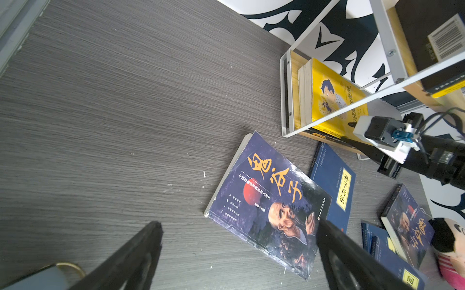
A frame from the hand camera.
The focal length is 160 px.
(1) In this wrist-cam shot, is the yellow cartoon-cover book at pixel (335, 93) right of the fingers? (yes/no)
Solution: yes
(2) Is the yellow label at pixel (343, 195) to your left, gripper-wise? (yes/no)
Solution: no
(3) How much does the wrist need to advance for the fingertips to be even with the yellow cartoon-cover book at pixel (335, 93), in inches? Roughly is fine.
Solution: ~12 inches
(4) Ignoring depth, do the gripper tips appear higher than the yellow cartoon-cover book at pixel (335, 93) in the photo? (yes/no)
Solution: no
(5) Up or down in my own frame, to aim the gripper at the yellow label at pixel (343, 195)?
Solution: down
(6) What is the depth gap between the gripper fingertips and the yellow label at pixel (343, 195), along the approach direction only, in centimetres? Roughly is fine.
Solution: ~22 centimetres
